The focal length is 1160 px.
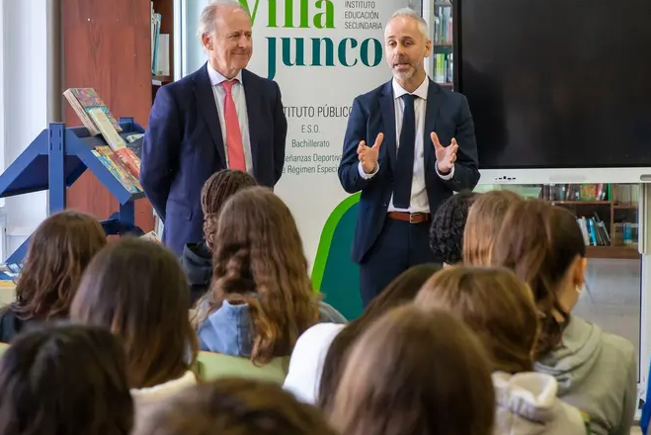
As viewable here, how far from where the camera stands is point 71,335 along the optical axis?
1.47 metres

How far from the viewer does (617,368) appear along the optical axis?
2.44m

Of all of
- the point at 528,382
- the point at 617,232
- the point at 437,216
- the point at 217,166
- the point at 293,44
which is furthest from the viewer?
the point at 617,232

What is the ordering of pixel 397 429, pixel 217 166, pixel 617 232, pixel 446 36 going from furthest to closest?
pixel 617 232 > pixel 446 36 > pixel 217 166 > pixel 397 429

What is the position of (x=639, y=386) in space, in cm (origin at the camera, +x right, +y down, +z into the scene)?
(140, 75, 527)

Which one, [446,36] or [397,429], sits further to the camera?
[446,36]

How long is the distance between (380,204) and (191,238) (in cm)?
72

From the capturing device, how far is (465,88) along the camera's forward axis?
496cm

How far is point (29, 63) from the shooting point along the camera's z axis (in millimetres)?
6354

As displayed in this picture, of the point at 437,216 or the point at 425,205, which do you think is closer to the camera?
the point at 437,216

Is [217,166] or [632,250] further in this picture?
[632,250]

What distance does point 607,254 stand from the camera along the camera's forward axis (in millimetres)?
8561

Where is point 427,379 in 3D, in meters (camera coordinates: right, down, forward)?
(0.12, 0.20, 1.44)

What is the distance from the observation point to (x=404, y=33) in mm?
4392

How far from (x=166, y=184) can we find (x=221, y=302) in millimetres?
1541

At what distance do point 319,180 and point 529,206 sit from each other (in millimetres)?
2946

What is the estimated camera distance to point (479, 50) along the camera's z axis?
4950 mm

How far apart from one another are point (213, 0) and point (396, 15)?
92 cm

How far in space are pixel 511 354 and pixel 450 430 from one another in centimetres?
53

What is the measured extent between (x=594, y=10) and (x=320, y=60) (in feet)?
4.27

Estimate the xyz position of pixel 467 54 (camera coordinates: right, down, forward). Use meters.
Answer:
(0.60, -0.69, 4.95)

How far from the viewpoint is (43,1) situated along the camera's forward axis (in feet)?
20.7

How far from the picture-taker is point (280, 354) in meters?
2.77
